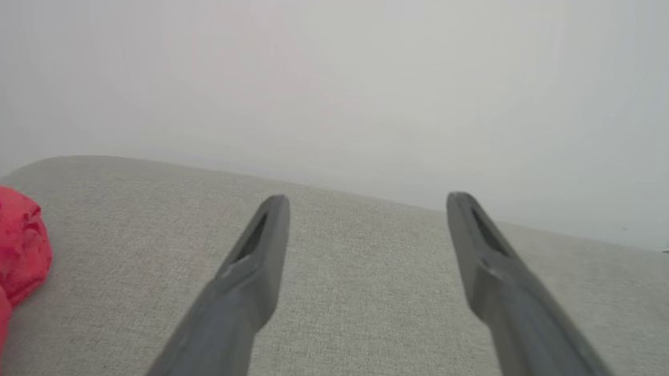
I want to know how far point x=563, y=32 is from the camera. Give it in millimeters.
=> 536 millimeters
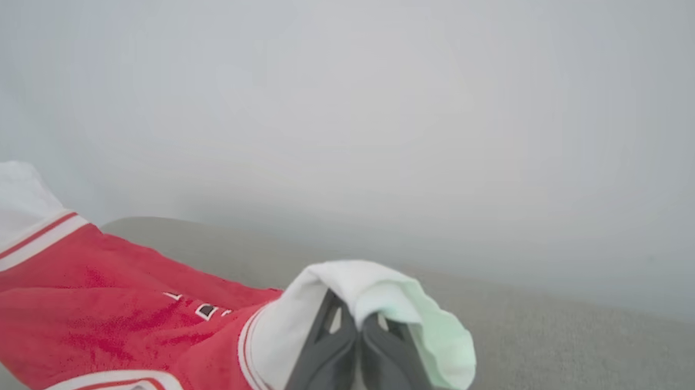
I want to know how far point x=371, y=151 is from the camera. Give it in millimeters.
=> 553 millimeters
